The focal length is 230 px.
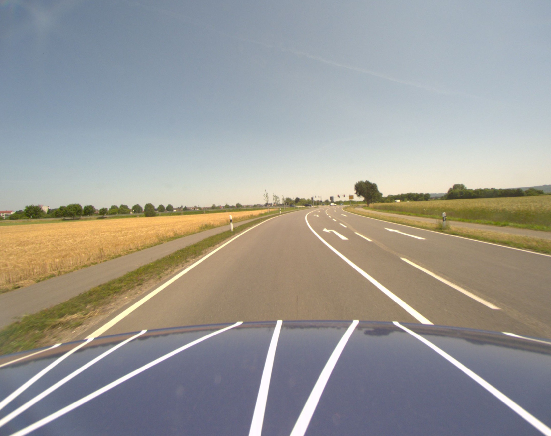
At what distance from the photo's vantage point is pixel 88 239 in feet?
59.0

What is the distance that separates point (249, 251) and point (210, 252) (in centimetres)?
143

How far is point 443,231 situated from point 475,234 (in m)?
1.50

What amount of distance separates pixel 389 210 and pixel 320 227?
90.2ft

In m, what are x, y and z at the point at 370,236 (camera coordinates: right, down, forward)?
(4.83, 0.91, 11.35)

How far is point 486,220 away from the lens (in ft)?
56.5

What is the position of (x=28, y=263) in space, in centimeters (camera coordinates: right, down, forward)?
(-1043, 191, 987)

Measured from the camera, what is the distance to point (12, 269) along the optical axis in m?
9.03

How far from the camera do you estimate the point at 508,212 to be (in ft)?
51.3

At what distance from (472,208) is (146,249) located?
25.7 meters

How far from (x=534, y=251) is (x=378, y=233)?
19.7 feet

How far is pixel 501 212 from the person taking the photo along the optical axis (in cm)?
1616

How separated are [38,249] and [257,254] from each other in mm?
14370

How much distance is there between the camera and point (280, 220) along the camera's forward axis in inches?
918

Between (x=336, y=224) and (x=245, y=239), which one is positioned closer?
(x=245, y=239)

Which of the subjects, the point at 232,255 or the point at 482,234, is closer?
the point at 232,255

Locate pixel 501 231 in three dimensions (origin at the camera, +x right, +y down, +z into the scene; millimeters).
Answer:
(12535, 761, 12304)

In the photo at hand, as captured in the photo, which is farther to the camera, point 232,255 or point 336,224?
point 336,224

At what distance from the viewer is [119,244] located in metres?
15.0

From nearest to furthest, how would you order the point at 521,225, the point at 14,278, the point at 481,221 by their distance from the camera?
1. the point at 14,278
2. the point at 521,225
3. the point at 481,221

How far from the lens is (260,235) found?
12649 mm

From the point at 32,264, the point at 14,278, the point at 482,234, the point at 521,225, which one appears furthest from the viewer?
the point at 521,225

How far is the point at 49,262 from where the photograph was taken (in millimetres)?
10459
